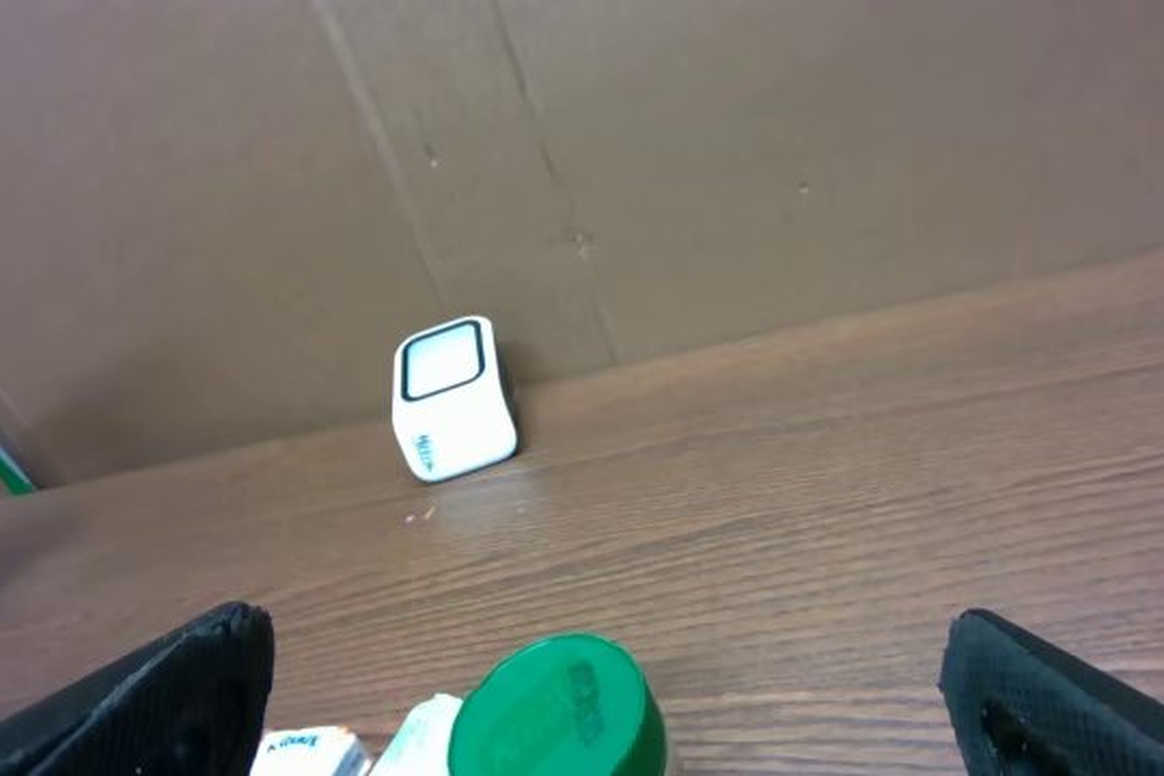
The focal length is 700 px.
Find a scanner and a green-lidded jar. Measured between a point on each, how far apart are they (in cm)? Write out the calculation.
Scanner: at (451, 399), depth ≈ 54.0 cm
Green-lidded jar: at (559, 708), depth ≈ 22.2 cm
Difference across the image ≈ 14.1 cm
Depth difference = 54.0 - 22.2 = 31.8 cm
Total distance = sqrt(difference across the image^2 + depth difference^2) = sqrt(14.1^2 + 31.8^2) = 34.8 cm
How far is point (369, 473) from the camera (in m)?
0.620
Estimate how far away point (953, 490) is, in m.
0.374
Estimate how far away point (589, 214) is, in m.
0.600
